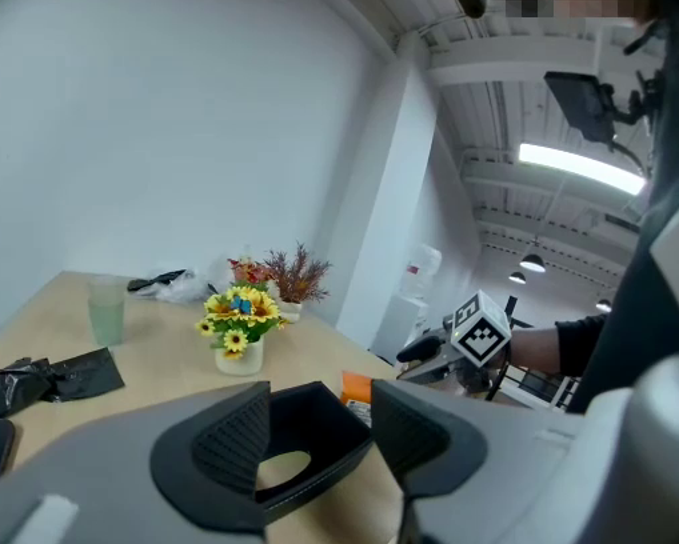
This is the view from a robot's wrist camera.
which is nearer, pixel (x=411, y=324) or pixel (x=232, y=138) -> Pixel (x=232, y=138).
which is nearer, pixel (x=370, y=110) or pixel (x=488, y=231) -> Pixel (x=370, y=110).
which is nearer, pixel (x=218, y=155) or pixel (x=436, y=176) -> Pixel (x=218, y=155).
